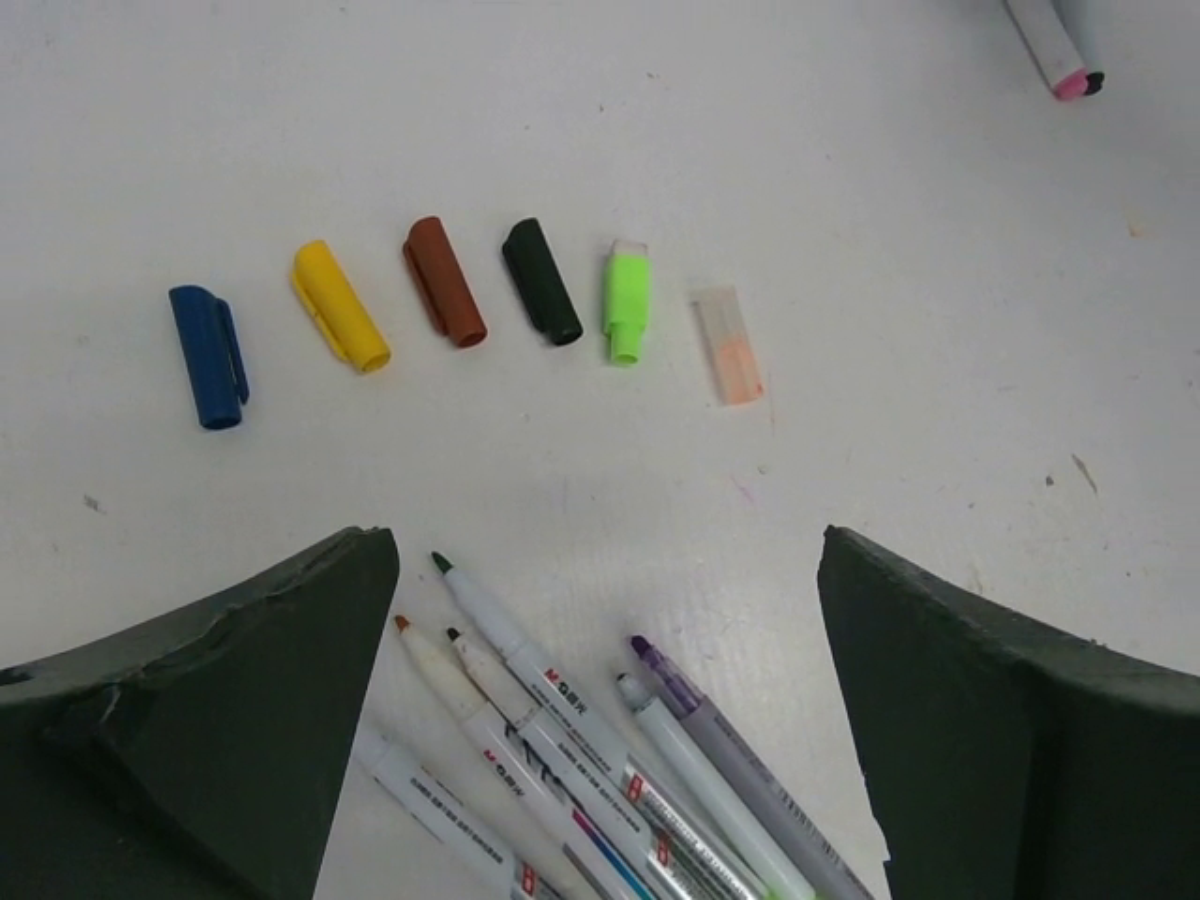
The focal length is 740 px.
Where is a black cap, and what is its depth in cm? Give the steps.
Location: (527, 252)
Edges: (516, 227), (564, 343)
Apparent span = sqrt((564 - 516)**2 + (343 - 227)**2) = 126 px
Real span ~ 4.1 cm
Depth = focal length * real span / apparent span = 740 * 4.1 / 126 = 24.1 cm
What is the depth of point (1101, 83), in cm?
32.0
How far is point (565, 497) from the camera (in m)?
0.222
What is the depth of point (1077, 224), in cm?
30.0
